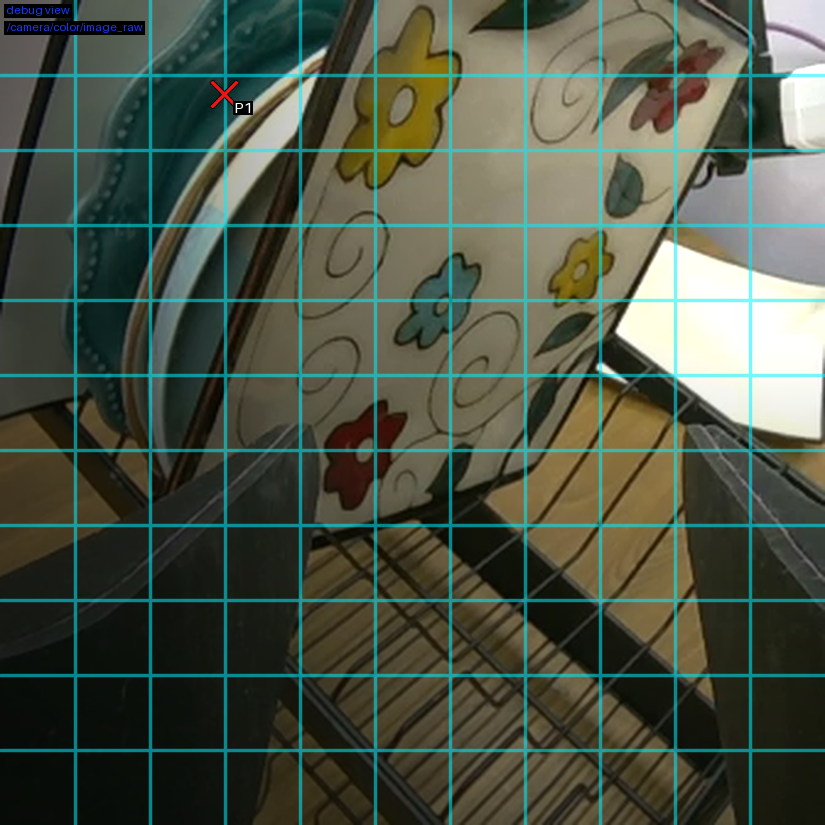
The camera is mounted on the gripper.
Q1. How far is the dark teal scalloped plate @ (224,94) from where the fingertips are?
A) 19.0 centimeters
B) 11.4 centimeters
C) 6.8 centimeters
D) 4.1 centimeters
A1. A)

